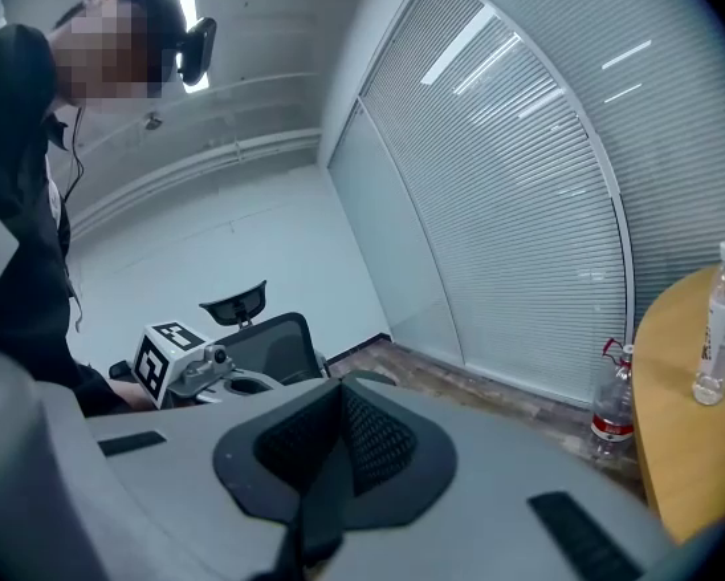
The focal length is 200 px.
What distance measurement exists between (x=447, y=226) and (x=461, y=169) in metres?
0.37

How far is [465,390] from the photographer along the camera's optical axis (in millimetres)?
1294

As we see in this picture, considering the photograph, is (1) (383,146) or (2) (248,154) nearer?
(1) (383,146)

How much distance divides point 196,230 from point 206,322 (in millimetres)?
1116

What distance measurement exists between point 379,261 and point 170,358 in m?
2.08

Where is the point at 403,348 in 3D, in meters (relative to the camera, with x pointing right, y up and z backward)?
(0.474, -0.661, -2.251)

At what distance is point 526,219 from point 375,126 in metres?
1.28

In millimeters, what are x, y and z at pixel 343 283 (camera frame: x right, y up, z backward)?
(-227, 89, -2443)

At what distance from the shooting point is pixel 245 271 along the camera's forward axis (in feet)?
6.81

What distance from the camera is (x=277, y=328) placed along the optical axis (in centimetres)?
87.3

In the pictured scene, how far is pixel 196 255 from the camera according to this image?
6.152ft

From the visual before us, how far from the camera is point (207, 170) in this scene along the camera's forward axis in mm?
1727

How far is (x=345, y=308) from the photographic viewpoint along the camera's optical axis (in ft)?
8.02

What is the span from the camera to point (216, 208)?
1954mm

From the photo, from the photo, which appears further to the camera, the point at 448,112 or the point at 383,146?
the point at 383,146

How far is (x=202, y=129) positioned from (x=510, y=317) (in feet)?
11.12

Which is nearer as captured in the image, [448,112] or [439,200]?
[448,112]

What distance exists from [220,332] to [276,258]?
1.09 m

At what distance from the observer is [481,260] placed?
43.01 inches

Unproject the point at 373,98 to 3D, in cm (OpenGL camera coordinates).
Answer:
(11.2, 147.2, -118.2)

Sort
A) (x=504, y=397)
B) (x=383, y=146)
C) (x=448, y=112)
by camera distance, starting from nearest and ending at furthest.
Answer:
1. (x=448, y=112)
2. (x=504, y=397)
3. (x=383, y=146)

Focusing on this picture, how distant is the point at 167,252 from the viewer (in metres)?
1.74

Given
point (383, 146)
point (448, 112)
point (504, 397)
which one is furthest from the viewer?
point (383, 146)
